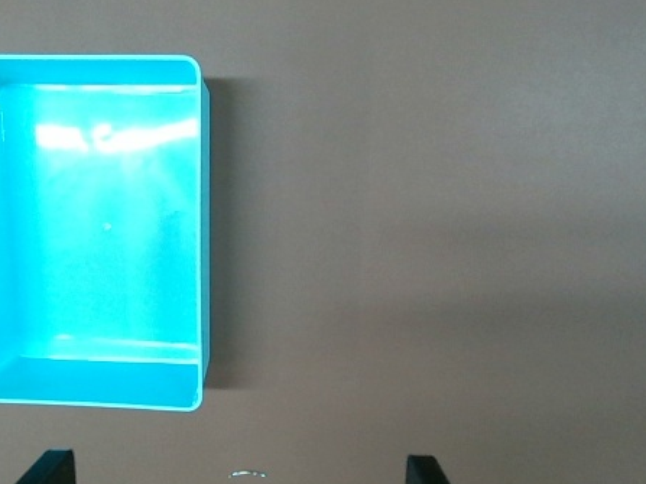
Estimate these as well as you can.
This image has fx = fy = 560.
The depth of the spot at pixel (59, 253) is 23.1in.
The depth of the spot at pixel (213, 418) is 24.3in.
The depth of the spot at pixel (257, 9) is 22.2in.
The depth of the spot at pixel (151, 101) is 22.5in.
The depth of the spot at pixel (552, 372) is 24.6in.
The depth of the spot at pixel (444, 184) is 23.4in.
